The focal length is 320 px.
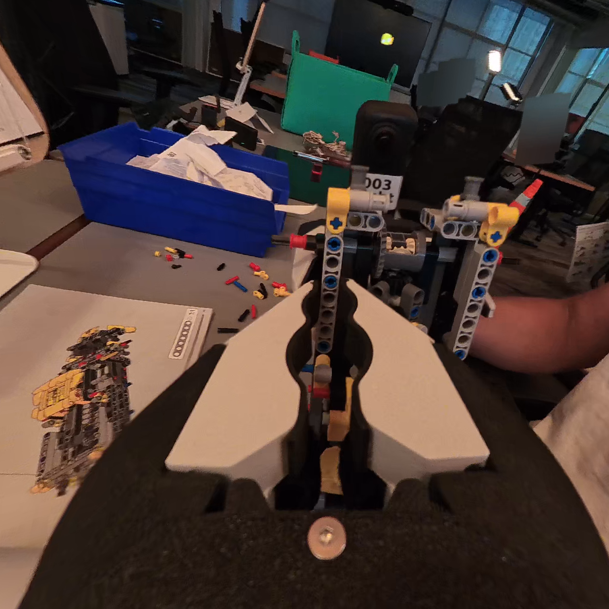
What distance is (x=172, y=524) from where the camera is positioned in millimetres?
56

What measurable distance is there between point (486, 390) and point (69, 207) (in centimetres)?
62.8

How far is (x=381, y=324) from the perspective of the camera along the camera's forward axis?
0.102m

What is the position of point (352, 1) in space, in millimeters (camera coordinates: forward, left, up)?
(4751, -731, 4368)

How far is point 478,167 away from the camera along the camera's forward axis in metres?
1.083

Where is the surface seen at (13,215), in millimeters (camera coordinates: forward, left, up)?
(490, 393, 121)

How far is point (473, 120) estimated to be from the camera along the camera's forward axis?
117.3 cm

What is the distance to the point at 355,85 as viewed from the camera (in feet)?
4.024

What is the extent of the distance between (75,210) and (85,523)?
1.940ft

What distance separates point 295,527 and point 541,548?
3.9 cm

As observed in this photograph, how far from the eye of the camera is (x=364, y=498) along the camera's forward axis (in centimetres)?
18.2

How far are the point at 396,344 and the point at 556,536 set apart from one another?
0.053 metres

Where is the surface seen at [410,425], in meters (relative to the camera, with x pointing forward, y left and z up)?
(0.069, -0.024, -0.027)

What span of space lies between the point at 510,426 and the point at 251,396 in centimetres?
6.0

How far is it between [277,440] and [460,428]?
4.0 centimetres

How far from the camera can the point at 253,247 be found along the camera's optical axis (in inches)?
20.83

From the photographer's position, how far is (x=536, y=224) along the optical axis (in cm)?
392.9

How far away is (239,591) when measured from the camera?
0.044 m
